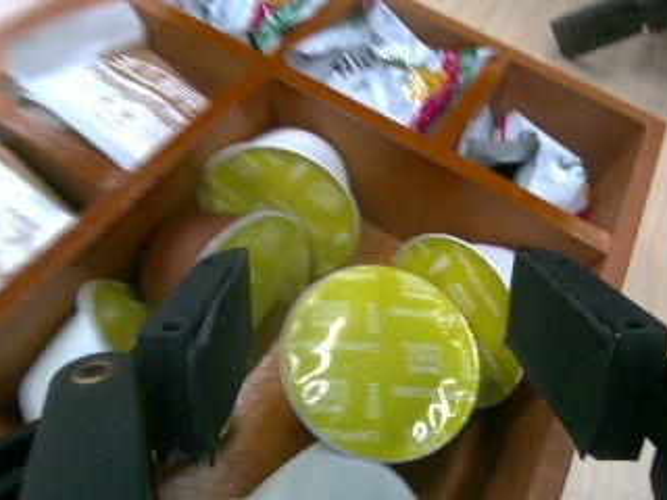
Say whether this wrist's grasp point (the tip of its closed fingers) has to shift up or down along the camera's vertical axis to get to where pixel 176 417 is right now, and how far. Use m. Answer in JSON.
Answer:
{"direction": "down", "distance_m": 0.019}

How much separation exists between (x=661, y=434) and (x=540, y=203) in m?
0.085

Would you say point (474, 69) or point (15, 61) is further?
point (474, 69)

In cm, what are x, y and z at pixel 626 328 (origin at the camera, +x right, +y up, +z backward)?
(4.2, -1.1, -6.5)

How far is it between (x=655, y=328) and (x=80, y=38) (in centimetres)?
17.5

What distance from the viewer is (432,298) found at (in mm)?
121

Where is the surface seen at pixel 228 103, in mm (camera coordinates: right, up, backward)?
(-33, 46, -140)

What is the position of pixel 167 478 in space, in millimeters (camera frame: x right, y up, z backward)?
(-48, -66, -129)

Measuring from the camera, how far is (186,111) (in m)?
0.154

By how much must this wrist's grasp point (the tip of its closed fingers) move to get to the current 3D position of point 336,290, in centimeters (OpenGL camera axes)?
(-1.0, -0.4, -0.7)

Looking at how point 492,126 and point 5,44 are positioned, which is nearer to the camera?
point 5,44

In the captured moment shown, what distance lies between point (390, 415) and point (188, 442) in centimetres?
5.5

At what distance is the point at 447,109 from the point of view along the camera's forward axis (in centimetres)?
16.5

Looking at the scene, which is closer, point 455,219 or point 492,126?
point 455,219

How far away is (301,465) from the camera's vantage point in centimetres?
10.7

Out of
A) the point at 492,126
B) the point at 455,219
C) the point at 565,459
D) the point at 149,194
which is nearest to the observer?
the point at 565,459

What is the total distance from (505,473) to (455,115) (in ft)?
0.355

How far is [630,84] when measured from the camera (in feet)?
0.819

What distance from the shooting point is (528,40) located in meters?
0.260

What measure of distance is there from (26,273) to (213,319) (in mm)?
63

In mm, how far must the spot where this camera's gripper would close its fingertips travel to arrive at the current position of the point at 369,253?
64

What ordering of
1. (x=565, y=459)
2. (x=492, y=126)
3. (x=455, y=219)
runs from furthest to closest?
(x=492, y=126), (x=455, y=219), (x=565, y=459)

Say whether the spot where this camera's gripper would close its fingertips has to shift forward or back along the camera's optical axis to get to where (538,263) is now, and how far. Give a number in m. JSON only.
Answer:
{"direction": "back", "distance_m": 0.026}

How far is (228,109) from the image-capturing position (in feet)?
0.457

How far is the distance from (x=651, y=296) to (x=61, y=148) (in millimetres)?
219

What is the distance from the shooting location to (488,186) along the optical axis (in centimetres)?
13.6

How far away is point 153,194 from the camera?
0.126 m
